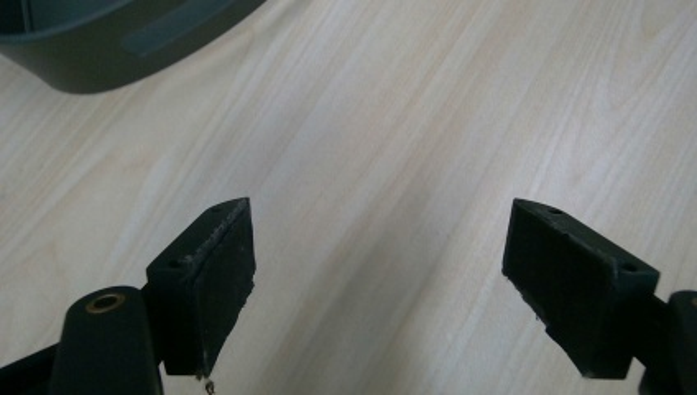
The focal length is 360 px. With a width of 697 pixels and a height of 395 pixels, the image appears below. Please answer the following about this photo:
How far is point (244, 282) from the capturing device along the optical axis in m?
0.090

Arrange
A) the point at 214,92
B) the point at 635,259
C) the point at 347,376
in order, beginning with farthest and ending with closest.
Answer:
the point at 214,92
the point at 347,376
the point at 635,259

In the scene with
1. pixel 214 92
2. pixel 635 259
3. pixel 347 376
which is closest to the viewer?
pixel 635 259

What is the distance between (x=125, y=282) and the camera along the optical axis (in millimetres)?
153

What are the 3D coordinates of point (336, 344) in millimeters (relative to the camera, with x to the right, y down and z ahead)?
(-4, 61, 148)

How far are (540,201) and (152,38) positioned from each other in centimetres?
18.3

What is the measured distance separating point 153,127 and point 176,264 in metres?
0.122

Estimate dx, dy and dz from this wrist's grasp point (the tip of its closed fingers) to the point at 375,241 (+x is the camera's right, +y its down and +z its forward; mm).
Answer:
(2, 13, 42)

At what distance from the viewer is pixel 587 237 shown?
7.5cm

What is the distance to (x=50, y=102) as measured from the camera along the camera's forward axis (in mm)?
166

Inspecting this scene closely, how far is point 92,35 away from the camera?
13.5cm

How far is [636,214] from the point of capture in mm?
156

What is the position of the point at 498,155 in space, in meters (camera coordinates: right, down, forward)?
(0.069, -0.019, 0.161)

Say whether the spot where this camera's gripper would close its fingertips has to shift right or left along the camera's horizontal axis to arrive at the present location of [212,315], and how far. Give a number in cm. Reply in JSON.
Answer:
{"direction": "left", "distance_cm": 3.8}

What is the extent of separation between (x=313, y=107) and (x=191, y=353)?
0.399 ft

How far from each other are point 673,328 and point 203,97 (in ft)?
0.579

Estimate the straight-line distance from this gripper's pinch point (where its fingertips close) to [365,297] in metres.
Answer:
0.053

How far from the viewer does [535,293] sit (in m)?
0.086

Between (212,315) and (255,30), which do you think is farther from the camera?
(255,30)

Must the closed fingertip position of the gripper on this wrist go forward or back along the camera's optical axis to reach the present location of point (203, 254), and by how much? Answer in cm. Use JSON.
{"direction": "back", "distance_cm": 4.2}

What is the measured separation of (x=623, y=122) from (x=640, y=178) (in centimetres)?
2.7

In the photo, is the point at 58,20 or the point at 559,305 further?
the point at 58,20

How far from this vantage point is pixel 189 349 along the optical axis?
6.7cm

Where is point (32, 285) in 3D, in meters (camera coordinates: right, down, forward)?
(-0.136, 0.038, 0.152)

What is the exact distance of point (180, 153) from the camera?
6.38 inches

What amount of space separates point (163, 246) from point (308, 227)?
63 mm

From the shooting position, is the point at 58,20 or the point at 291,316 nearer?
the point at 291,316
